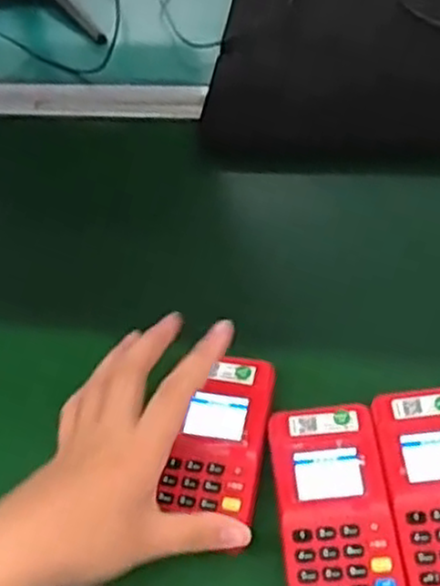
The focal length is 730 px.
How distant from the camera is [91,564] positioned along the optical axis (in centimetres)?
35.0

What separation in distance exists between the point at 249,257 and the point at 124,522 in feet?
1.570

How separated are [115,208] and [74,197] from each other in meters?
0.061

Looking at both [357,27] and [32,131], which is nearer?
[357,27]

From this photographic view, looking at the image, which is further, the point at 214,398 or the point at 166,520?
the point at 214,398

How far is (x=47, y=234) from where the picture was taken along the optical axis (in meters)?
1.048

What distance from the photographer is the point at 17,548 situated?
0.341m

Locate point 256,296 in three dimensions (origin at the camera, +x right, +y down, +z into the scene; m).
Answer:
(0.038, 0.005, 0.797)

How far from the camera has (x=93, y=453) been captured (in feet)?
1.227

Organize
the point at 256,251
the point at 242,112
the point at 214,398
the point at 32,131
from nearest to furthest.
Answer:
the point at 214,398
the point at 242,112
the point at 256,251
the point at 32,131

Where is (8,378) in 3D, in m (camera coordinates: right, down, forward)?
(-0.191, 0.078, 0.644)

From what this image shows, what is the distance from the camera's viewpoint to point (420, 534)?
1.271 feet

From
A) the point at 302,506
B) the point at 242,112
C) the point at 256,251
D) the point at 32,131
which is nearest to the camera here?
the point at 302,506

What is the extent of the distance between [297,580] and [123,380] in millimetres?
143

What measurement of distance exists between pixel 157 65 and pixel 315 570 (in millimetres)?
494

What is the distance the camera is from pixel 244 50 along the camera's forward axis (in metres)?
0.671

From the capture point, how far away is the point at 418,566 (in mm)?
378

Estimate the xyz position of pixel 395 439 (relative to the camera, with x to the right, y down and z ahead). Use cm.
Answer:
(10.2, 8.5, 42.1)

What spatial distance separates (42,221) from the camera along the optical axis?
103.1 centimetres

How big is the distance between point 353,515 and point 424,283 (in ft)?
1.412

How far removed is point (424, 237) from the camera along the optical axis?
0.787 metres

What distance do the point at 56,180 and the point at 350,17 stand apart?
473 mm

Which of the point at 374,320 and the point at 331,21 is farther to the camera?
the point at 374,320
